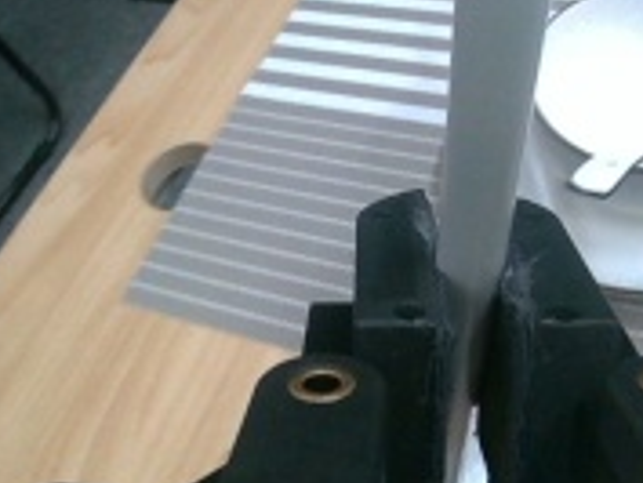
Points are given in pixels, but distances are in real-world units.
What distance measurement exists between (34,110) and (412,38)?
1181 millimetres

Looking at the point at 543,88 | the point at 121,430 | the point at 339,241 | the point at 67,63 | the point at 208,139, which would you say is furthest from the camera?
the point at 67,63

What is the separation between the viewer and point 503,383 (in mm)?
87

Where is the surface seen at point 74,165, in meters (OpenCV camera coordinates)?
(-0.151, -0.047, 0.498)

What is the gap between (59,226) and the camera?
1.543ft

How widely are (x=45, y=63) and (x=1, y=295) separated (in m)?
1.235

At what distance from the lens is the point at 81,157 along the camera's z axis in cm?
49.9

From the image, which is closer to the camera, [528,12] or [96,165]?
[528,12]

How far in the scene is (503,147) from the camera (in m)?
0.075

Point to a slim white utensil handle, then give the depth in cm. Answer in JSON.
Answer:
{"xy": [499, 34], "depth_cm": 6.6}

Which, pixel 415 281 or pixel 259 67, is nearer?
pixel 415 281

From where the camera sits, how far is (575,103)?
14.51 inches

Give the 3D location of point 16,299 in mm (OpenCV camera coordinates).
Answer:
(-167, 32, 448)

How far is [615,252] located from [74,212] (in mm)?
305

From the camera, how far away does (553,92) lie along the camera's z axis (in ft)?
1.181

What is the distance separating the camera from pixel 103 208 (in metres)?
0.470

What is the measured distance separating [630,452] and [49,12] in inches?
69.75

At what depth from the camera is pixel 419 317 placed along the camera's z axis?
82 mm
